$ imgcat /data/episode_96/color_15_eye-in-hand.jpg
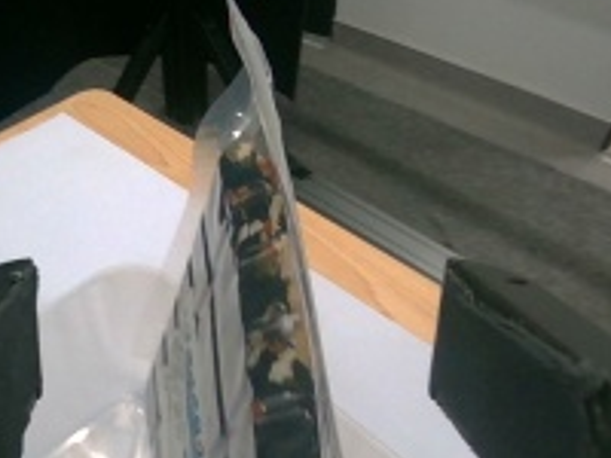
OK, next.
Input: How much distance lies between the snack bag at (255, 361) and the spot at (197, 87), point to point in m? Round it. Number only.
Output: 1.6
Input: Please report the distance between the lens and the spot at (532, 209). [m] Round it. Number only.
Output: 1.5
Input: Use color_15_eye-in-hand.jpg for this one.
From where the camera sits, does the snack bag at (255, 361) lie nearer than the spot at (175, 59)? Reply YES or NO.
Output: YES
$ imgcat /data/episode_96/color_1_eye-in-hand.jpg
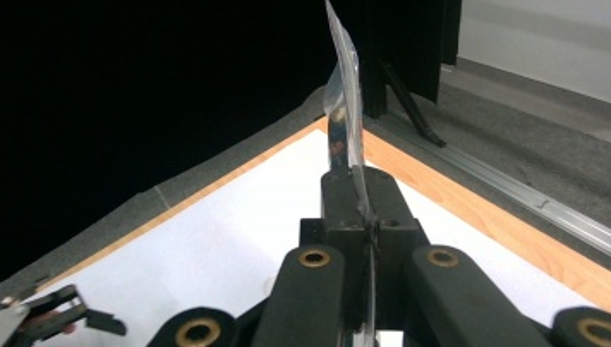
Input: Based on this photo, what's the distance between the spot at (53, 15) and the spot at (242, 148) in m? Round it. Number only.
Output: 0.8
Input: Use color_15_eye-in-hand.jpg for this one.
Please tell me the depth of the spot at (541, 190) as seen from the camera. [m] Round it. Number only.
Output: 1.6
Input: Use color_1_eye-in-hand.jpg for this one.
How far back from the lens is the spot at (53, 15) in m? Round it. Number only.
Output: 1.0
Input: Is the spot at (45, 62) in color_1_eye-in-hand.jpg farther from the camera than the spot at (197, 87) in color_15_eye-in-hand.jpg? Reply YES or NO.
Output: NO
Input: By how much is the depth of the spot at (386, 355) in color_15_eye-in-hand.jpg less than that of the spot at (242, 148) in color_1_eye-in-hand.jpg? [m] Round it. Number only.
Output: 1.3
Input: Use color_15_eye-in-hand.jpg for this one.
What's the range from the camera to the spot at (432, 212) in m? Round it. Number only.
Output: 1.5
